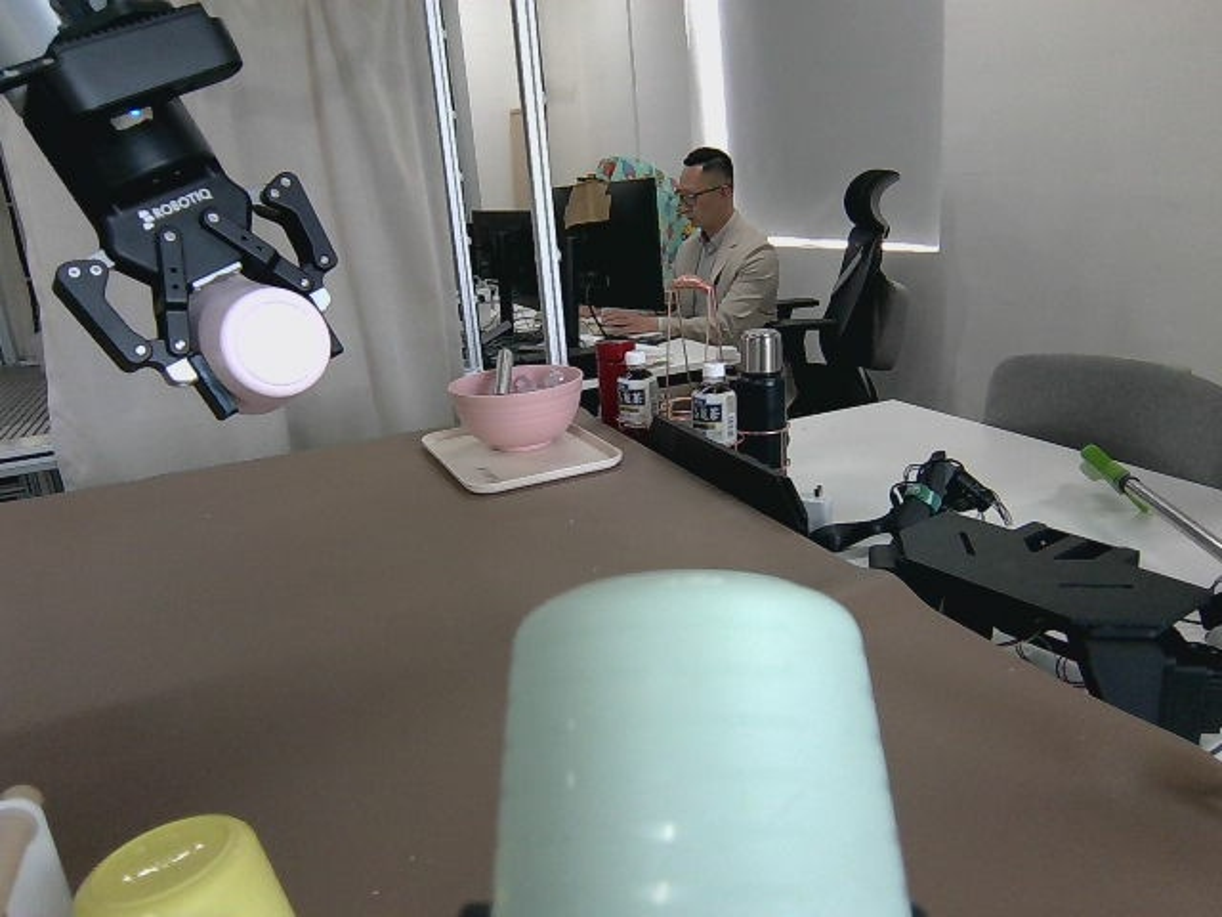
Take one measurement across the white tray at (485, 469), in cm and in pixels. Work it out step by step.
Physical span ≈ 26.1 cm
Opposite edges: (440, 461), (621, 455)
Span in pixels = √((621 - 440)² + (461 - 455)²) = 181 px
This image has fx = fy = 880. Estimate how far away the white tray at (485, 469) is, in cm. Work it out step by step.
Distance = focal length · physical span / span in pixels = 880 · 26.1 / 181 = 126.9 cm
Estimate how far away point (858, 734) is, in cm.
10.8
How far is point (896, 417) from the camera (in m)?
1.657
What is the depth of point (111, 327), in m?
0.448
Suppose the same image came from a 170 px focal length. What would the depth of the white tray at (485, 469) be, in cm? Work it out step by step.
Distance = focal length · physical span / span in pixels = 170 · 26.1 / 181 = 24.5 cm
